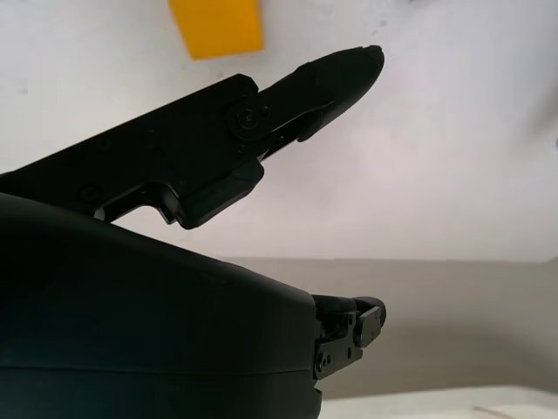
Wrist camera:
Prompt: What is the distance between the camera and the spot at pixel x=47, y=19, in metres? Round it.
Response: ~0.24 m

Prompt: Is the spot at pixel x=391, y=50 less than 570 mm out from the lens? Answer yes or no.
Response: Yes

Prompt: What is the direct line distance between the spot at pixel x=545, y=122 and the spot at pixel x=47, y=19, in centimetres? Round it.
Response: ~48 cm

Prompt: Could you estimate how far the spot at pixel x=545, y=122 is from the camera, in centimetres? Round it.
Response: ~37 cm

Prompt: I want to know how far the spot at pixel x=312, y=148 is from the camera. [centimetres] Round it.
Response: ~39 cm

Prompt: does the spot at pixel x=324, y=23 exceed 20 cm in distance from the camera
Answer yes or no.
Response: Yes

